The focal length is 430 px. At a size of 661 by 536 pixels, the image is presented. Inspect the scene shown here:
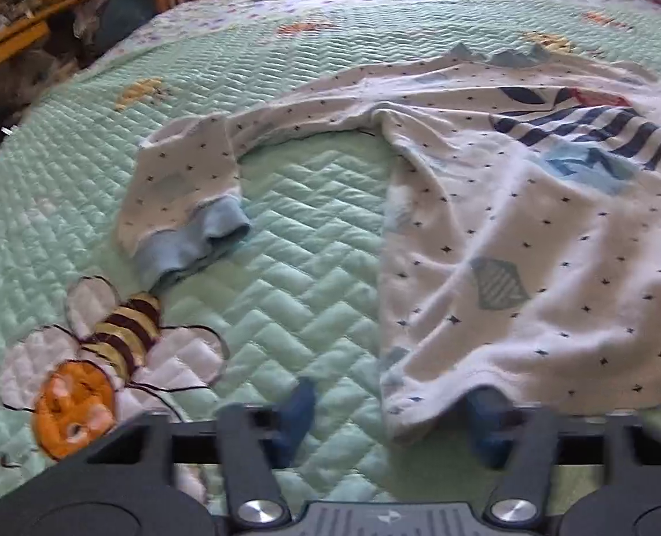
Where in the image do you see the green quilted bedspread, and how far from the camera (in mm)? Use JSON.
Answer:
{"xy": [296, 232], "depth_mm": 255}

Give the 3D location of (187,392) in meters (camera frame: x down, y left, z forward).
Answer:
(0.056, 0.067, 0.186)

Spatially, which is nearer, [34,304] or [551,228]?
[551,228]

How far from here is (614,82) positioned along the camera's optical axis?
367mm

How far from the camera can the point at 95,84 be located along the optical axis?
631mm

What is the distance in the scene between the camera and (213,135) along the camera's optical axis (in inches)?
12.46

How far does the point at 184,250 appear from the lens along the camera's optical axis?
25.3 cm

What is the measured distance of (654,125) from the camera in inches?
10.10

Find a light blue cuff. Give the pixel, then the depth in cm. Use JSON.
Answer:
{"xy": [193, 241], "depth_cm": 25.6}

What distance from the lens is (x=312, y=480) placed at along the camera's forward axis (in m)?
0.151

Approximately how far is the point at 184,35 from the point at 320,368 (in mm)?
977

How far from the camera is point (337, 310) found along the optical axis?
8.21 inches

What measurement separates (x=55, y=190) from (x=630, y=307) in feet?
1.611

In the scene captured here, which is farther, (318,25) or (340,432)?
(318,25)

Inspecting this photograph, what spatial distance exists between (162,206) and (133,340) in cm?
12.1

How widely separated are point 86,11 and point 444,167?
2256mm

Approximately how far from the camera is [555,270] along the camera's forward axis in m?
0.185

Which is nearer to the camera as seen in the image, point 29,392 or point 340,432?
point 340,432

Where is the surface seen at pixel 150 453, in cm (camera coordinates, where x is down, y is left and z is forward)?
(3.6, 3.7, 7.6)
